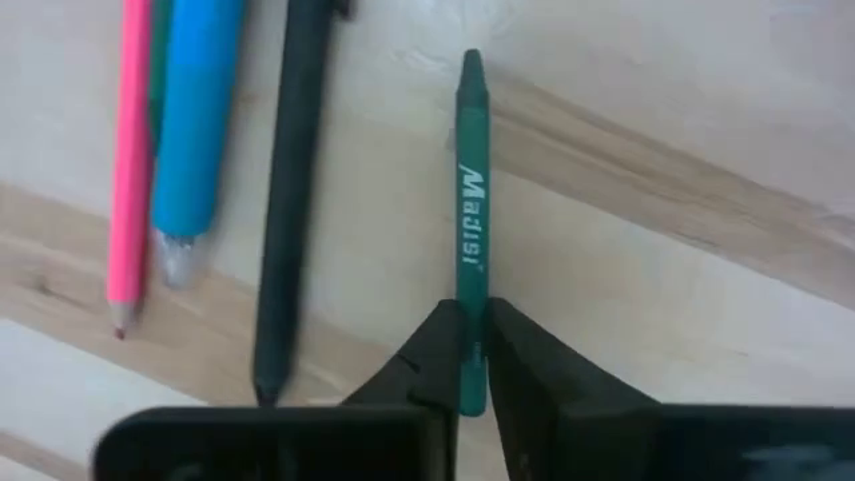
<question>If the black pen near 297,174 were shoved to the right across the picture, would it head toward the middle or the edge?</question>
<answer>the middle</answer>
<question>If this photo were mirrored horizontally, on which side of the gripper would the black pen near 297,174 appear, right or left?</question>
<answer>right</answer>
